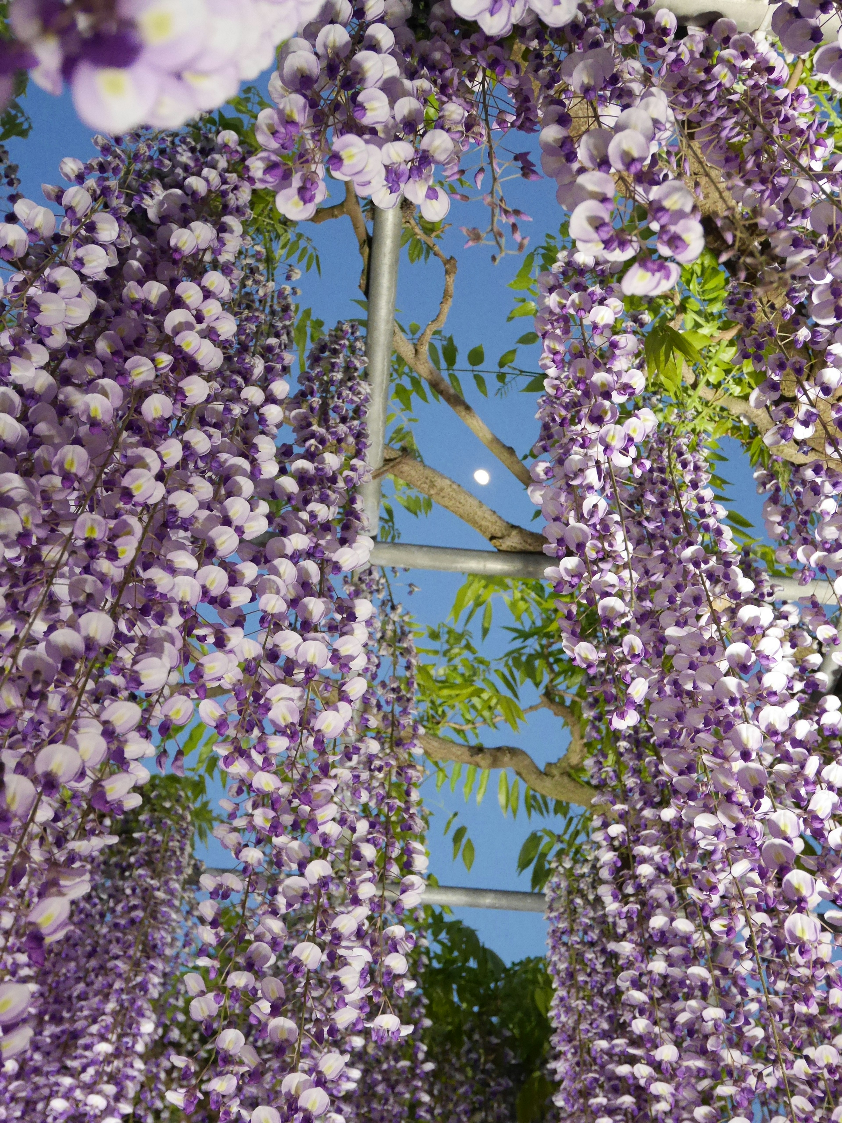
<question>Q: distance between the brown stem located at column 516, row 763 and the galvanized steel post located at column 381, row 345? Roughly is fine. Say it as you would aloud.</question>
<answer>four feet</answer>
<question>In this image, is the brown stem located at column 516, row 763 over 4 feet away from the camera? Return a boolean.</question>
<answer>true</answer>
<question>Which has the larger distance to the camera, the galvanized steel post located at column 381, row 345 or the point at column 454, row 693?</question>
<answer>the point at column 454, row 693</answer>
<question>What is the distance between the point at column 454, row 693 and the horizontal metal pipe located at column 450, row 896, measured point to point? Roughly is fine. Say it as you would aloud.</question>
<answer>two feet</answer>
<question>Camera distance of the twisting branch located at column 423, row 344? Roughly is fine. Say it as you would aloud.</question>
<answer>seven feet</answer>
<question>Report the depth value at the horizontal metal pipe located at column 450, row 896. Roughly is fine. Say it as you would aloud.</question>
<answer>nine feet</answer>
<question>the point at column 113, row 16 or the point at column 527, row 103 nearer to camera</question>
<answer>the point at column 113, row 16</answer>
